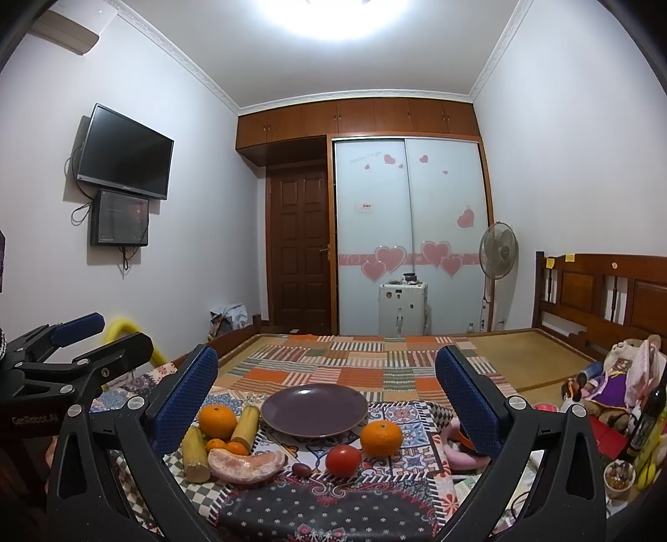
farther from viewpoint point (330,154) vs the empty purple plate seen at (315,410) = Point (330,154)
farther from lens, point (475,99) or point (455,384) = Point (475,99)
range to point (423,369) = 1.02 m
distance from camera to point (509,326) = 1.77 m
